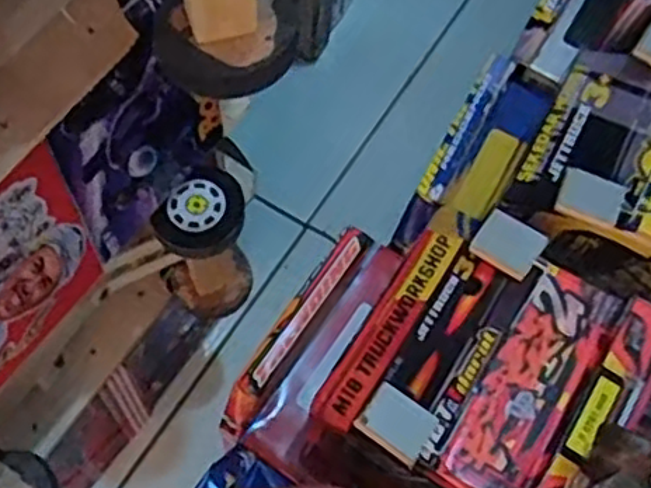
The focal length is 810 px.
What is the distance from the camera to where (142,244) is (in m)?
0.47

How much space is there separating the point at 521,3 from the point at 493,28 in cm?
3.9

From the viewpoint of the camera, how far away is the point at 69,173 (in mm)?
332

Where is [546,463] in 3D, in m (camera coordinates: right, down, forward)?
(0.078, 0.078, 0.300)

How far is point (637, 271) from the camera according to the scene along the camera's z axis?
0.37 meters

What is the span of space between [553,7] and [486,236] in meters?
0.19

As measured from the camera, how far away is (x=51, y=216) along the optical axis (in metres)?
0.33

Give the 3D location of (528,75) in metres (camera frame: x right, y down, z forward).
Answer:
(0.118, -0.099, 0.490)

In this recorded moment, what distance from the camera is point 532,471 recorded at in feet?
0.98

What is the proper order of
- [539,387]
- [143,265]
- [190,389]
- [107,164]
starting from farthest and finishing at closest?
1. [190,389]
2. [143,265]
3. [107,164]
4. [539,387]

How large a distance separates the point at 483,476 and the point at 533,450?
2.1 centimetres

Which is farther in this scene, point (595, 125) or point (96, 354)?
point (96, 354)

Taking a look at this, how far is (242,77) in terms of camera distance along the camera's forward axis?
0.27 metres

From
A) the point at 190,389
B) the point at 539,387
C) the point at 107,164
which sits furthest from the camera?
the point at 190,389

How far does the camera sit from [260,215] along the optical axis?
0.71 m

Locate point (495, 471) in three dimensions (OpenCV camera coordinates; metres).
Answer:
(0.060, 0.081, 0.298)

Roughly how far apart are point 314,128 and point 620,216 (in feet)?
1.47

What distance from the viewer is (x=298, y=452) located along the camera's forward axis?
383 mm

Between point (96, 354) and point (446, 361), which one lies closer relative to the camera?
point (446, 361)

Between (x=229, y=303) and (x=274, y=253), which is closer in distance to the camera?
(x=229, y=303)

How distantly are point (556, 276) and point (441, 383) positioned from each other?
0.210 feet

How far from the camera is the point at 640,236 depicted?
348 mm
